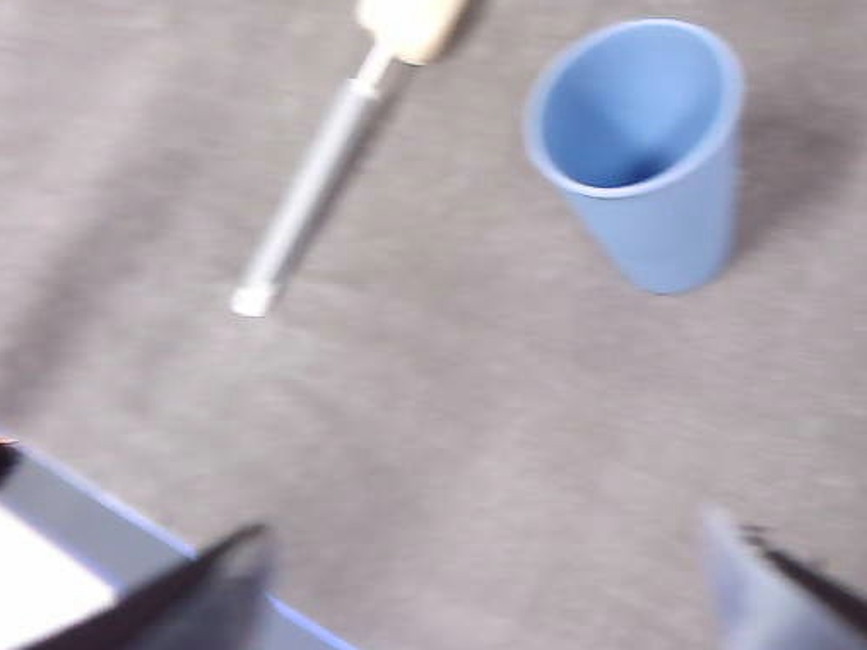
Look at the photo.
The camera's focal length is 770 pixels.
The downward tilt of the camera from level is 54°.
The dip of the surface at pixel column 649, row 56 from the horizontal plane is 85°.
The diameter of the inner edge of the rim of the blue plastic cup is 0.078 metres.
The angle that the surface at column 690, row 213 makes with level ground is 83°.
